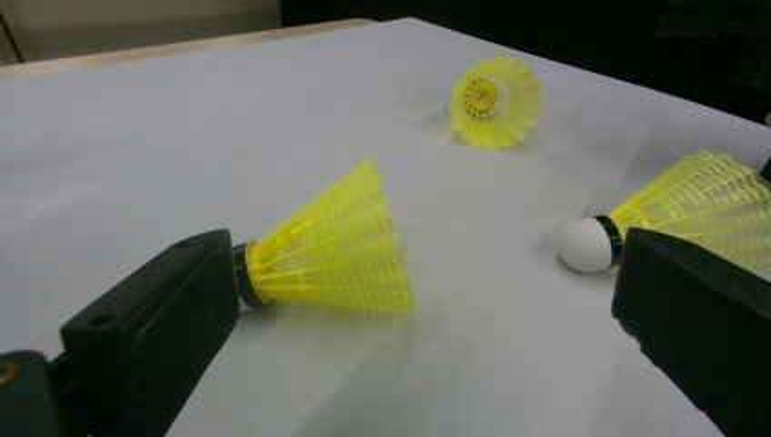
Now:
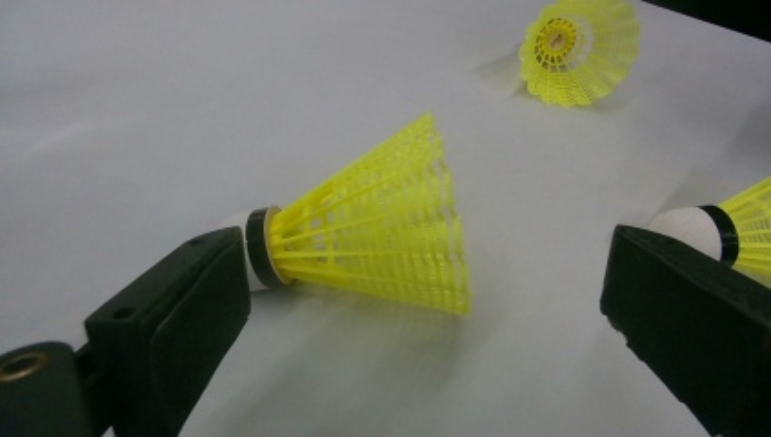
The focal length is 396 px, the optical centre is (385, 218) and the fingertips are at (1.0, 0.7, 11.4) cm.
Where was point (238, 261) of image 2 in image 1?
[225, 265]
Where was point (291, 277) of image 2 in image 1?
[270, 297]
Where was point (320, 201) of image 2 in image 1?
[291, 231]
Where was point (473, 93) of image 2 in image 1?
[415, 143]
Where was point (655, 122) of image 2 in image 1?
[566, 157]
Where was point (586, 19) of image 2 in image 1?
[501, 78]
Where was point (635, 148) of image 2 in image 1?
[551, 178]
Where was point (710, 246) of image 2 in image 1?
[602, 247]
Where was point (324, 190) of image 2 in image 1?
[293, 222]
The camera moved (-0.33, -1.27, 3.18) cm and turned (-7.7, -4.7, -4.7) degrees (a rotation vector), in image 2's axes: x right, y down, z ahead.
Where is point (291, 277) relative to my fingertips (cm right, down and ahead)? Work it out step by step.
Match in image 1: (270, 297)
Lens distortion: small
Without the rotation = (270, 297) rotated by (7.7, 4.7, 4.7) degrees = (302, 234)
Shift in y = 234 − 277 = -43 px
Pixels from centre = 234 − 218 = 16 px
Depth = (focal length × move down − pixels from centre × move ahead) / shift = (396 × (-1.27) − 16 × 3.18) / (-43) = (-502.92 − 50.88) / (-43) = -553.8 / (-43) = 12.9 cm
Right of the camera = (x − centre x) × depth / focal length = (291 − 385) × 12.9 / 396 = -3.1 cm
Down from the camera = (y − centre y) × depth / focal length = (277 − 218) × 12.9 / 396 = 1.9 cm
From the fingertips = (right, down, depth) − fingertips = (-3.1, 1.9, 12.9) − (1.0, 0.7, 11.4) = (-4.1, 1.2, 1.5) cm
Between the fingers? maybe
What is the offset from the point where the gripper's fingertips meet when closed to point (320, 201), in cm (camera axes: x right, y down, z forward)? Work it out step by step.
Match in image 1: (291, 231)
Lens distortion: small
Without the rotation = (291, 231) rotated by (7.7, 4.7, 4.7) degrees = (326, 172)
Shift in y = 172 − 201 = -29 px
Pixels from centre = 172 − 218 = -46 px
Depth = (focal length × move down − pixels from centre × move ahead) / shift = (396 × (-1.27) − (-46) × 3.18) / (-29) = (-502.92 − (-146.28)) / (-29) = -356.64 / (-29) = 12.3 cm
Right of the camera = (x − centre x) × depth / focal length = (320 − 385) × 12.3 / 396 = -2.0 cm
Down from the camera = (y − centre y) × depth / focal length = (201 − 218) × 12.3 / 396 = -0.5 cm
From the fingertips = (right, down, depth) − fingertips = (-2.0, -0.5, 12.3) − (1.0, 0.7, 11.4) = (-3.0, -1.2, 0.9) cm
Between the fingers? maybe
